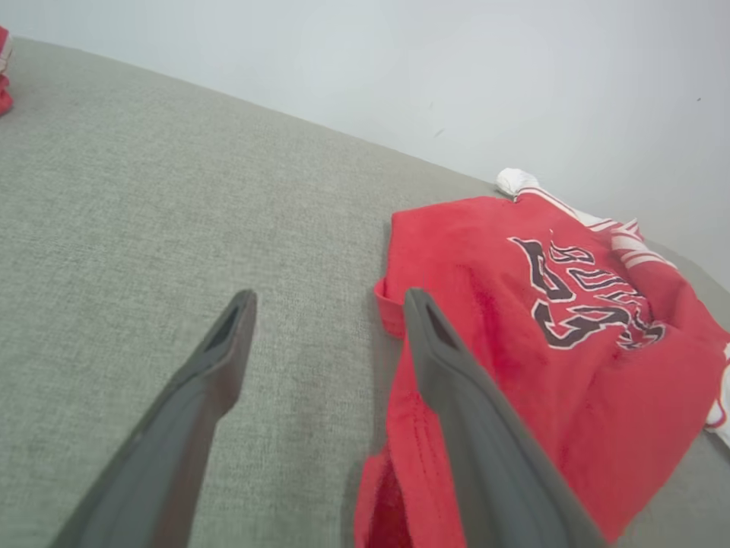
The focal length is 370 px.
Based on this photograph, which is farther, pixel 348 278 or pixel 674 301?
pixel 674 301

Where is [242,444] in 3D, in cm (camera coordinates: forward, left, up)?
(13.4, 4.7, -6.5)

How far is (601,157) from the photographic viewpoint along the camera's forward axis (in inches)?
26.84

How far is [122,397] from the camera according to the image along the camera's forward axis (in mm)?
127

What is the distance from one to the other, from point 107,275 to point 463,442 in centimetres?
16.6

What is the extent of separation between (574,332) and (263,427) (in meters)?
0.209

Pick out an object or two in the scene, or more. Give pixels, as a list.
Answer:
- garment (569,343)

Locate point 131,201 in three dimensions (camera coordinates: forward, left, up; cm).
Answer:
(19.5, 13.1, 4.1)

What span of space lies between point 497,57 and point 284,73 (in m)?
0.313

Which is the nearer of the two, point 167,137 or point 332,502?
point 332,502

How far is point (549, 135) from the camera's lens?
0.646 metres

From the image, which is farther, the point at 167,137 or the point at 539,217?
the point at 539,217

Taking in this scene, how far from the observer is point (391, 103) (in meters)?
0.585

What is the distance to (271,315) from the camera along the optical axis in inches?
7.00

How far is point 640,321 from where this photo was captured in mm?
289

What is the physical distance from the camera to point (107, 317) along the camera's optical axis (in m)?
0.144

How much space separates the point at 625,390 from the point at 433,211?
15.9 cm

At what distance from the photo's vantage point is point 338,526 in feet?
0.425
